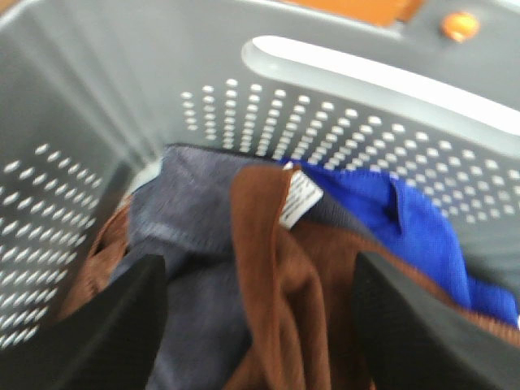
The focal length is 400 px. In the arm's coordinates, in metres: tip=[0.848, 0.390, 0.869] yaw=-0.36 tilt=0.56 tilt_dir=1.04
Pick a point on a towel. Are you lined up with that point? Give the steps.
Towel: pixel (272, 277)
Where the gripper would land: (242, 274)
Offset right in the picture ≈ 0.012 m
Offset up in the picture ≈ 0.000 m
Picture right, in the arm's axes = (cos(yaw), sin(yaw)) = (cos(-0.36), sin(-0.36)) = (0.936, -0.352)
Picture up, in the arm's axes = (-sin(yaw), cos(yaw)) = (0.352, 0.936)
Move = offset right × picture right + offset up × picture up = 0.012 × (0.936, -0.352) + 0.000 × (0.352, 0.936) = (0.011, -0.004) m
Goal = tip + move = (0.848, 0.390) + (0.011, -0.004) = (0.859, 0.386) m
Distance to move = √(0.011² + (-0.004)²) = 0.012 m
Lined up (within 0.02 m)? 0.012 < 0.02, so yes
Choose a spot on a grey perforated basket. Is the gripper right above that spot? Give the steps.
Grey perforated basket: pixel (341, 106)
Where the gripper would land: (242, 274)
Offset right in the picture ≈ 0.036 m
Offset up in the picture ≈ 0.068 m
Picture right, in the arm's axes = (cos(yaw), sin(yaw)) = (cos(-0.36), sin(-0.36)) = (0.936, -0.352)
Picture up, in the arm's axes = (-sin(yaw), cos(yaw)) = (0.352, 0.936)
Move = offset right × picture right + offset up × picture up = 0.036 × (0.936, -0.352) + 0.068 × (0.352, 0.936) = (0.058, 0.051) m
Goal = tip + move = (0.848, 0.390) + (0.058, 0.051) = (0.906, 0.441) m
Distance to move = √(0.058² + 0.051²) = 0.077 m
Lined up (within 0.02 m)? 0.077 ≥ 0.02, so no
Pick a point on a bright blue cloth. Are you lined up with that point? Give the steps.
Bright blue cloth: pixel (414, 214)
Where the gripper would land: (242, 274)
Offset right in the picture ≈ 0.098 m
Offset up in the picture ≈ 0.032 m
Picture right, in the arm's axes = (cos(yaw), sin(yaw)) = (cos(-0.36), sin(-0.36)) = (0.936, -0.352)
Picture up, in the arm's axes = (-sin(yaw), cos(yaw)) = (0.352, 0.936)
Move = offset right × picture right + offset up × picture up = 0.098 × (0.936, -0.352) + 0.032 × (0.352, 0.936) = (0.103, -0.005) m
Goal = tip + move = (0.848, 0.390) + (0.103, -0.005) = (0.951, 0.385) m
Distance to move = √(0.103² + (-0.005)²) = 0.103 m
Lined up (within 0.02 m)? 0.103 ≥ 0.02, so no
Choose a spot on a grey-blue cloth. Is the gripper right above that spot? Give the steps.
Grey-blue cloth: pixel (191, 236)
Where the gripper would land: (242, 274)
Offset right in the picture ≈ -0.024 m
Offset up in the picture ≈ 0.018 m
Picture right, in the arm's axes = (cos(yaw), sin(yaw)) = (cos(-0.36), sin(-0.36)) = (0.936, -0.352)
Picture up, in the arm's axes = (-sin(yaw), cos(yaw)) = (0.352, 0.936)
Move = offset right × picture right + offset up × picture up = -0.024 × (0.936, -0.352) + 0.018 × (0.352, 0.936) = (-0.016, 0.025) m
Goal = tip + move = (0.848, 0.390) + (-0.016, 0.025) = (0.832, 0.415) m
Distance to move = √((-0.016)² + 0.025²) = 0.030 m
Lined up (within 0.02 m)? 0.030 ≥ 0.02, so no
